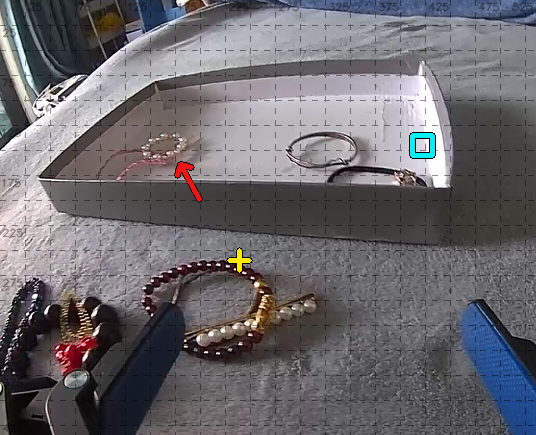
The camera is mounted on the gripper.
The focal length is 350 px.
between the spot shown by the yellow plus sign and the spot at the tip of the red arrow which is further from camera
the spot at the tip of the red arrow
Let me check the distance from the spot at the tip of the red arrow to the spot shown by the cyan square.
7.3 in
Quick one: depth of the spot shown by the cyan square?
8.8 in
